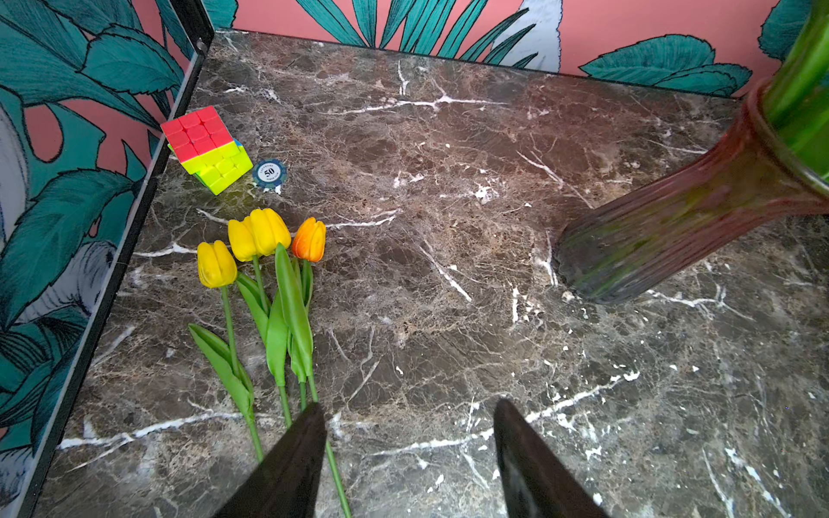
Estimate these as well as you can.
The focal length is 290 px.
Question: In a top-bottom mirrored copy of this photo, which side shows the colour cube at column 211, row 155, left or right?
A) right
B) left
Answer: B

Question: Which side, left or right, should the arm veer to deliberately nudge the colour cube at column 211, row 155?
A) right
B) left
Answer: B

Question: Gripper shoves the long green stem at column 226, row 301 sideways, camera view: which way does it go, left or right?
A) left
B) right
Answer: A

